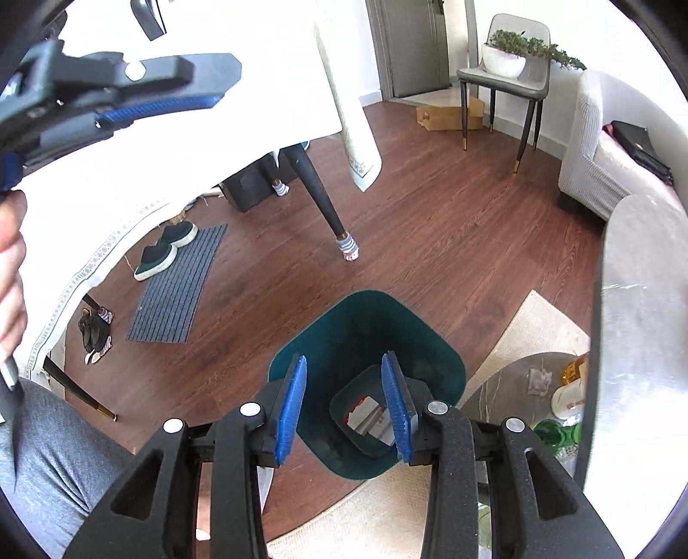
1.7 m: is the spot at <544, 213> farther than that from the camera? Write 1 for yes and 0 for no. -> 0
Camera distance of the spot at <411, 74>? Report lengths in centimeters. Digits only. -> 165.3
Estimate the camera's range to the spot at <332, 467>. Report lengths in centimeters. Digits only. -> 25.9
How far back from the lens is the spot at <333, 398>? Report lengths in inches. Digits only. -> 22.5
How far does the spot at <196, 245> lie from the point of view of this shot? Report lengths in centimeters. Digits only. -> 103.1
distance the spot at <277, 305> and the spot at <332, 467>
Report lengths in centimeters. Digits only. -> 55.6
